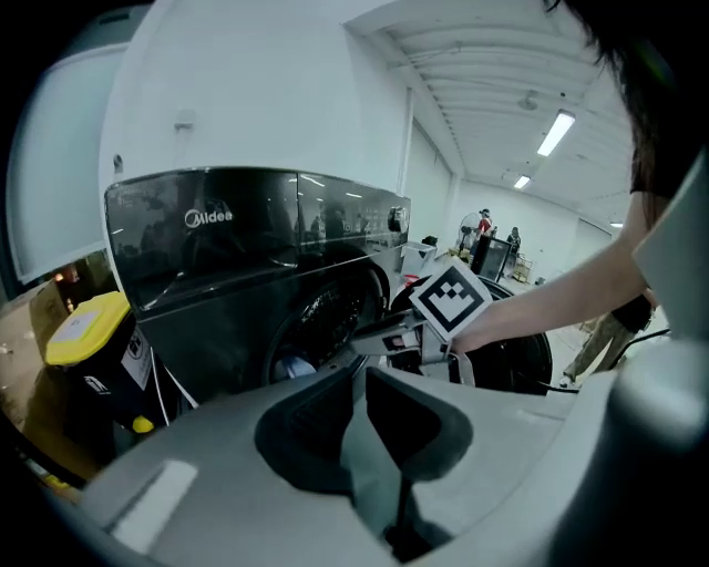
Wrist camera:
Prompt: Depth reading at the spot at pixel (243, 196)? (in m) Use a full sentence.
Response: The photo places the spot at pixel (243, 196) at a depth of 0.139 m.

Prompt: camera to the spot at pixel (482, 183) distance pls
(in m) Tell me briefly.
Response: The spot at pixel (482, 183) sits 3.671 m from the camera.

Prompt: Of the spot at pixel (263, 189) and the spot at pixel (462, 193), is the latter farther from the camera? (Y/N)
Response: Y

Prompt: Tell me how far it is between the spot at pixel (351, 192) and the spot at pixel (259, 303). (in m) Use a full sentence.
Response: The spot at pixel (351, 192) and the spot at pixel (259, 303) sit about 0.214 m from each other.

